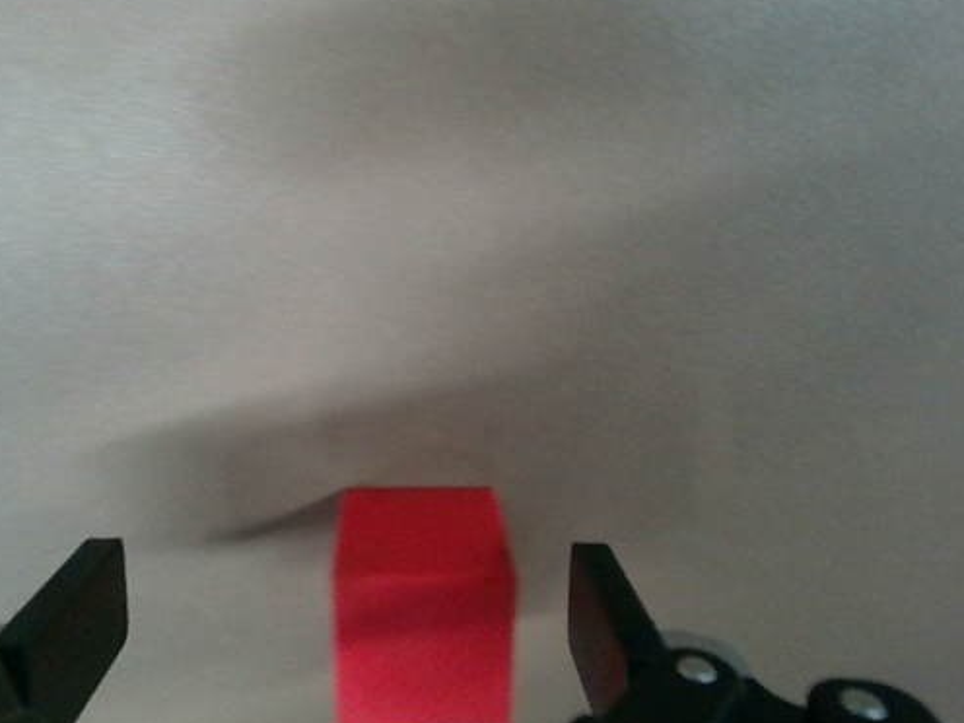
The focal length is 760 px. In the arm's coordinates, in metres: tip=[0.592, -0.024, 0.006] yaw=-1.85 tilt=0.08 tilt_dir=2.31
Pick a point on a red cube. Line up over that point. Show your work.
Red cube: pixel (424, 628)
Spot straight below the gripper: (349, 590)
Gap right in the image ≈ 0.017 m
Gap up in the image ≈ 0.006 m (as if seen from straight overhead; perspective puts the point's pixel below the landing spot)
Image right, in the arm's axes = (cos(yaw), sin(yaw)) = (cos(-1.85), sin(-1.85)) = (-0.276, -0.961)
Image up, in the arm's axes = (-sin(yaw), cos(yaw)) = (0.961, -0.276)
Move = gap right × image right + gap up × image up = 0.017 × (-0.276, -0.961) + 0.006 × (0.961, -0.276) = (0.001, -0.018) m
Target = tip + move = (0.592, -0.024) + (0.001, -0.018) = (0.593, -0.042) m
Distance to move = √(0.001² + (-0.018)²) = 0.018 m
Lined up before moving (within 0.02 m)? 0.018 < 0.02, so yes
